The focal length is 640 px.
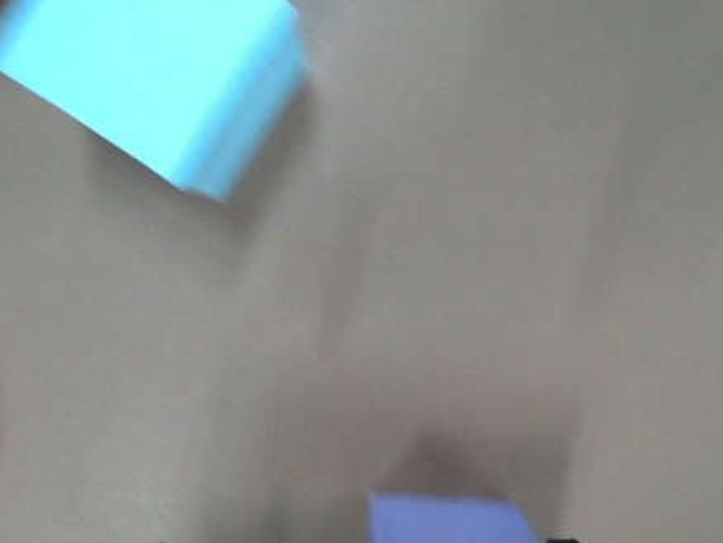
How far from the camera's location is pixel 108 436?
242mm

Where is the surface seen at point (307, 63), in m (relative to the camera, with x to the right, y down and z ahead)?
(-0.019, -0.075, 0.240)

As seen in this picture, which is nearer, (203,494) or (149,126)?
(149,126)

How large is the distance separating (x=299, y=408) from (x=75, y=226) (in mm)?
106

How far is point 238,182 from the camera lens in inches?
9.52

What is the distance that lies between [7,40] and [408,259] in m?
0.142

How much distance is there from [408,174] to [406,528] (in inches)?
5.09

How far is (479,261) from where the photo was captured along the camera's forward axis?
24.5 cm

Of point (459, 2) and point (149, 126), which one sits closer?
point (149, 126)

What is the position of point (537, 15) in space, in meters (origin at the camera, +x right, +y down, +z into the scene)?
(0.065, -0.095, 0.240)

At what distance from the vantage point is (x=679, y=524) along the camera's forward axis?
9.96 inches

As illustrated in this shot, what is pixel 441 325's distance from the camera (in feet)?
0.808

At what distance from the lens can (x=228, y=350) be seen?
0.244 metres

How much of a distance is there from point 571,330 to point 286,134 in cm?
13.3

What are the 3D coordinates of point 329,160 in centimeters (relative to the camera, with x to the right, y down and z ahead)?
(-1.2, -4.1, 24.2)

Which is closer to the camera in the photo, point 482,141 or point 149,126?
point 149,126

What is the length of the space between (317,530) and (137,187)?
14.8cm

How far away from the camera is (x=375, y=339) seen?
0.246m

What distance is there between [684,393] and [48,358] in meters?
0.248

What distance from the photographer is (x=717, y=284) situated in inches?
9.72

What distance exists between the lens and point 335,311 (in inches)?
9.64
